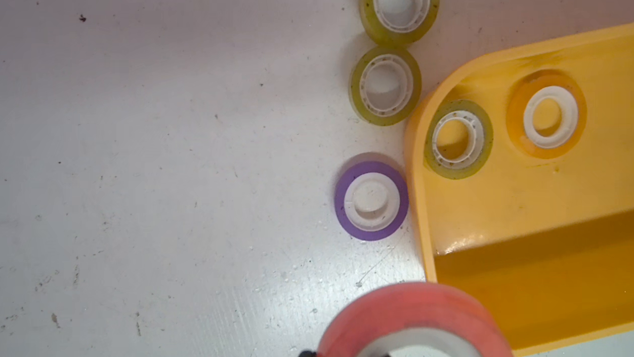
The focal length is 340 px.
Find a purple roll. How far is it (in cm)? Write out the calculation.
Pixel: (371, 188)
Endpoints: (371, 160), (371, 240)
Apparent size = 240 - 160 = 80 px
Actual size ~ 5.3 cm
Distance = focal length * actual size / apparent size = 340 * 5.3 / 80 = 22.5 cm
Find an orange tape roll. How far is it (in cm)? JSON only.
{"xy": [408, 314], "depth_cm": 9.1}
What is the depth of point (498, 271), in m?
0.259
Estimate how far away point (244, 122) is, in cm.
22.8
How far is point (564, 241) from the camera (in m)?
0.260
